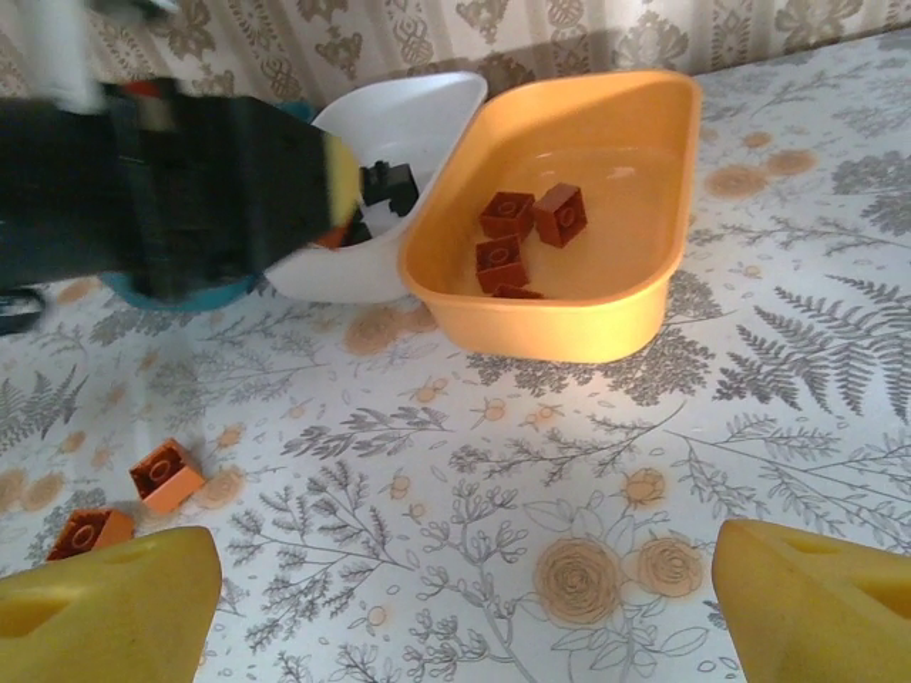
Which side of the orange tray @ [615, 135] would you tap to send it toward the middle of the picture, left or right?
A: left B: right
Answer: B
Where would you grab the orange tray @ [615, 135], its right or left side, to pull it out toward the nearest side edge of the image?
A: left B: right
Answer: B
